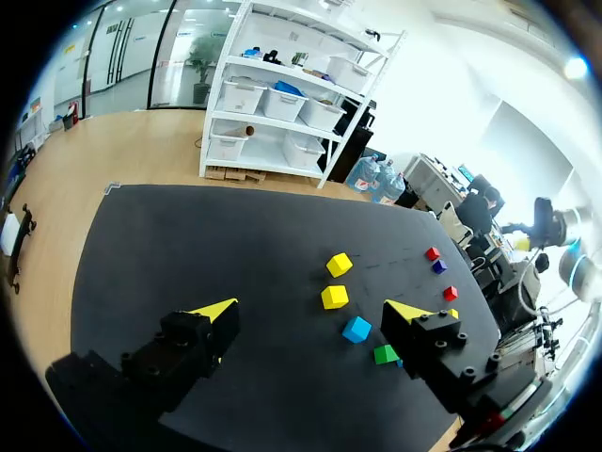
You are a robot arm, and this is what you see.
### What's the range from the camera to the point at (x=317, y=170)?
179.6 cm

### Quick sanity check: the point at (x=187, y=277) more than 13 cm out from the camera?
yes

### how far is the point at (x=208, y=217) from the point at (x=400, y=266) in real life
44.5 cm

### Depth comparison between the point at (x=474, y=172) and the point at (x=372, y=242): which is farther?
the point at (x=474, y=172)

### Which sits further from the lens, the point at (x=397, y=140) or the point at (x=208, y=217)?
the point at (x=397, y=140)

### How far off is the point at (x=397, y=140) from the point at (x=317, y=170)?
124.7 cm

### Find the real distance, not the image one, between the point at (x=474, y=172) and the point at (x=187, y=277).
347.2 cm

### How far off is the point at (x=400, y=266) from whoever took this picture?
45.5 cm

